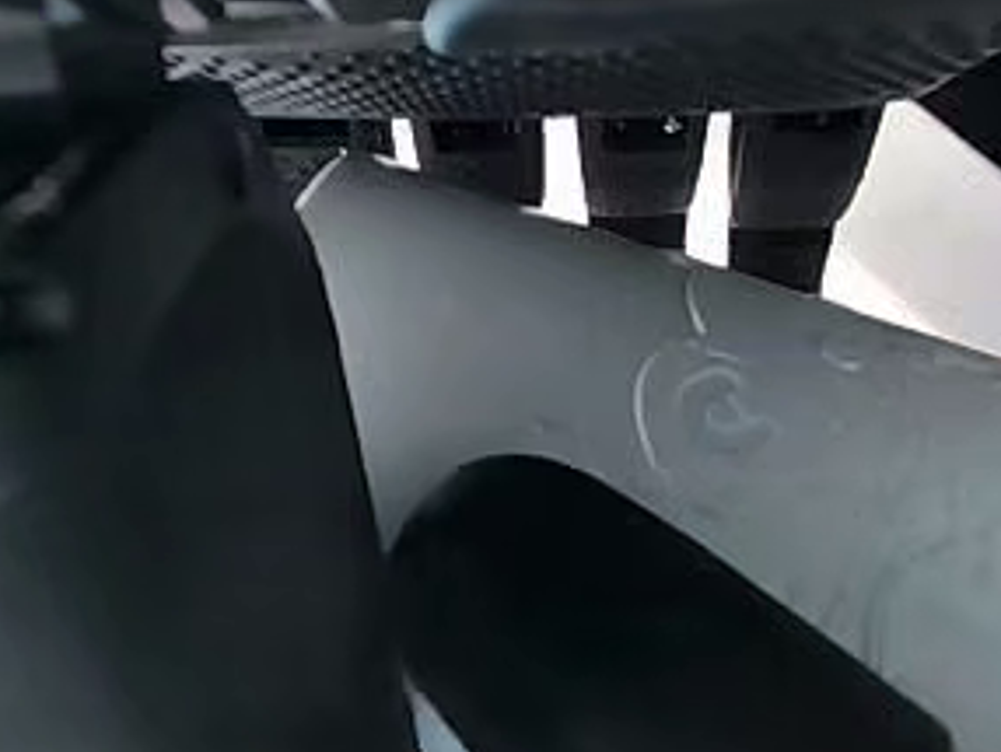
(1) Can I get the width of the faint raised swirl, in centimeters? Round it.
Solution: 1 centimetre
(2) How far away does the faint raised swirl sit from the point where this was shot?
[A] 2 centimetres
[B] 6 centimetres
[C] 9 centimetres
[D] 3 centimetres
Solution: [C]
